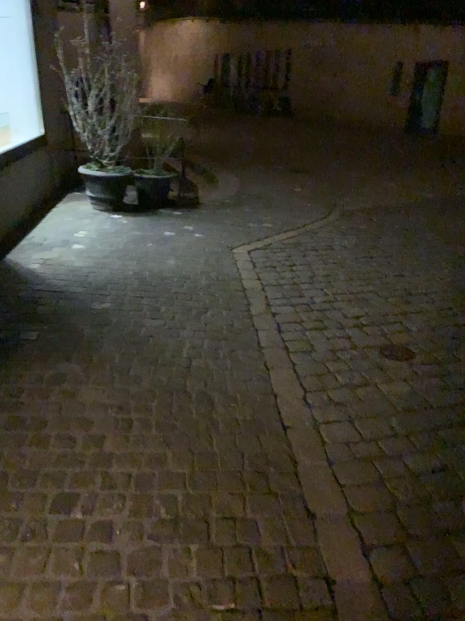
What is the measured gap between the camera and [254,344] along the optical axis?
9.50 feet

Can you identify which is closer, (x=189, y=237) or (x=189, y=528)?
(x=189, y=528)

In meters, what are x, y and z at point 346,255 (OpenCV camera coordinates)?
(1.02, -0.43, 4.56)

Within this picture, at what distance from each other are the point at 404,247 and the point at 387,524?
348 cm

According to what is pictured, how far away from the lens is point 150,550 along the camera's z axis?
158 centimetres

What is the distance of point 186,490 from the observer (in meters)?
1.82

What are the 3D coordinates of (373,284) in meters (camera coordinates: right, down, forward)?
(1.07, -0.15, 3.90)

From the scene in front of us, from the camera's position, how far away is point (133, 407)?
2236 mm

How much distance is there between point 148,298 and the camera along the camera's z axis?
132 inches

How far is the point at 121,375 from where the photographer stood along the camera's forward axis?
246 centimetres

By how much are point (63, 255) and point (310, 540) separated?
3.05 meters

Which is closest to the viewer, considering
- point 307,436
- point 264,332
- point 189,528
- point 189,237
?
point 189,528

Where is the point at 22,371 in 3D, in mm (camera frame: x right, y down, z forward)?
(-982, 315, 2410)

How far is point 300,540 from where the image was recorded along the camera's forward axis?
1.66m

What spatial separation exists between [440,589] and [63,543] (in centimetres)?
114

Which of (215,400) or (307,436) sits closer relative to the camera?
(307,436)

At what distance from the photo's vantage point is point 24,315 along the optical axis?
9.71ft

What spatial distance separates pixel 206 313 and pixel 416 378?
1.30m

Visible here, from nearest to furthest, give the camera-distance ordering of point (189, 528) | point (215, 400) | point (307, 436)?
point (189, 528)
point (307, 436)
point (215, 400)

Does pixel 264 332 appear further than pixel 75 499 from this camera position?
Yes

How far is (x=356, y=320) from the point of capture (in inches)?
129

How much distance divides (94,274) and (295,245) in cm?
196

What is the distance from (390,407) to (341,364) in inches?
16.9
